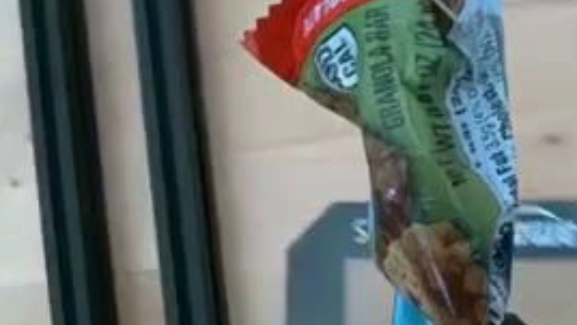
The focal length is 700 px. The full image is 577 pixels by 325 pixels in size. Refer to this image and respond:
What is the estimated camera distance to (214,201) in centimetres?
30.5

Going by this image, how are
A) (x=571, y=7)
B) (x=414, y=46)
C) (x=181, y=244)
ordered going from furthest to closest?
(x=181, y=244) > (x=571, y=7) > (x=414, y=46)

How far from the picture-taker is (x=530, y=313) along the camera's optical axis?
0.847 feet

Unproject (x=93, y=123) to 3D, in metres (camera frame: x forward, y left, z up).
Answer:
(0.320, 0.082, 0.016)

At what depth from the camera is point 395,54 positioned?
8.8cm

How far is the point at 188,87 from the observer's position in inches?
11.97

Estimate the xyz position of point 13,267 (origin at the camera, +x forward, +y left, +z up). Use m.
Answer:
(0.328, 0.119, -0.047)

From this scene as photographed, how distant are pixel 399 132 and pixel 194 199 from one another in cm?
21.6

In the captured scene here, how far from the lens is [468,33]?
88mm

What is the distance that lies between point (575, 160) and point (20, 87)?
0.24 m

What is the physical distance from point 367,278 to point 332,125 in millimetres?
65

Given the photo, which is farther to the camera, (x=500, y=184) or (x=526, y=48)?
(x=526, y=48)

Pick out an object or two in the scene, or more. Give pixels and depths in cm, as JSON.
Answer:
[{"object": "granola bar", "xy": [423, 104], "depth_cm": 8.7}]

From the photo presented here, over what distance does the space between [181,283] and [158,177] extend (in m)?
0.04

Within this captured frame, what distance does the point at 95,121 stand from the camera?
320 mm

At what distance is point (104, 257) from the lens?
31.3cm

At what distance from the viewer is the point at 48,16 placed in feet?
1.06
